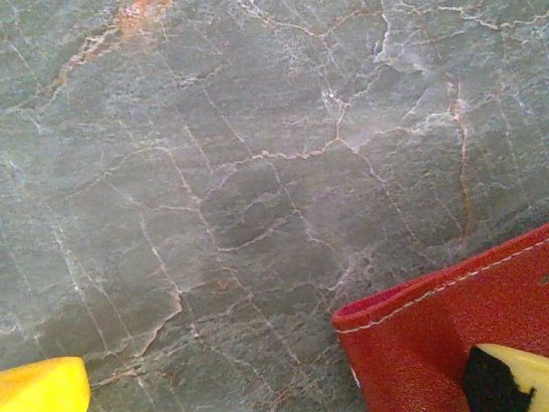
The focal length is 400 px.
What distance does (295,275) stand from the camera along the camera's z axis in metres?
0.10

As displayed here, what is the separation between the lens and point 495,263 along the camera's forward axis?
0.09 metres

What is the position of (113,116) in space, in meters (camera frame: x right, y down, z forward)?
(-0.040, -0.023, 0.099)

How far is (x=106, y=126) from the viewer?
0.325ft

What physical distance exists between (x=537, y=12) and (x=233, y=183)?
0.09 meters

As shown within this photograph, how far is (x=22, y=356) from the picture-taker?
0.10 m

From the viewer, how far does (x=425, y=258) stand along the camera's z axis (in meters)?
0.10

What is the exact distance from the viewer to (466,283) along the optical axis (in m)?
0.09

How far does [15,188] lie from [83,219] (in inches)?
0.73

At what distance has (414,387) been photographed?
3.56 inches

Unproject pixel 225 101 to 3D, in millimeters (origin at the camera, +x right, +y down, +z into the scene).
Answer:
(-13, -26, 101)

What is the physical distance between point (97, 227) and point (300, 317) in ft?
0.19

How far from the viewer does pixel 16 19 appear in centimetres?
9.8

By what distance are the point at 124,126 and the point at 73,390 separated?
2.51 inches

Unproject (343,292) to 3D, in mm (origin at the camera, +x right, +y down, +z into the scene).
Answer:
(18, 23, 103)

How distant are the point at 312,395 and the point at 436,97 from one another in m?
0.09

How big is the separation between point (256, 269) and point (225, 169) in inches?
1.06

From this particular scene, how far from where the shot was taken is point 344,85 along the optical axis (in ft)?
0.34
